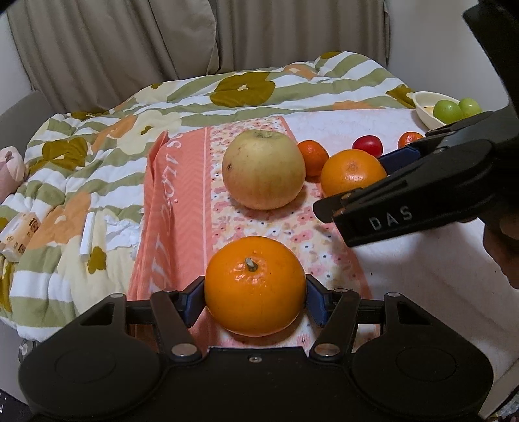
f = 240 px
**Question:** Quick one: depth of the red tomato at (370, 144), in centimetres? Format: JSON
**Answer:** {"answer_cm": 23.4}

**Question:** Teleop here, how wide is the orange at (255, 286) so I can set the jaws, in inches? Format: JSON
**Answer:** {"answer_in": 2.2}

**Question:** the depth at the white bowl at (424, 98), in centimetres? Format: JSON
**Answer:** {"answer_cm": 32.0}

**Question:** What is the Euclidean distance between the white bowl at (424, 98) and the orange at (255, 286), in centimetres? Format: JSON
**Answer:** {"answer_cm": 45.6}

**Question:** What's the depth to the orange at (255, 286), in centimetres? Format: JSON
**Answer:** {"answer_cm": 11.7}

